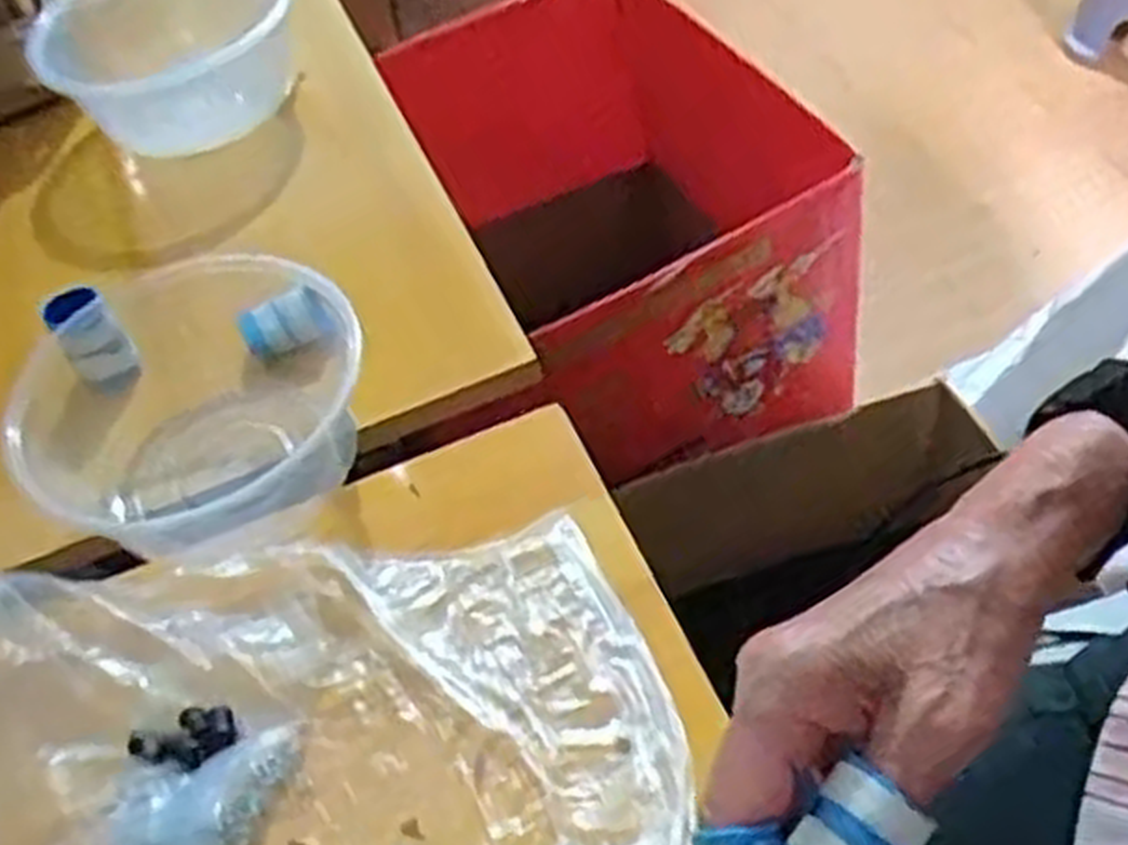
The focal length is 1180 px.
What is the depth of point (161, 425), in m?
0.474
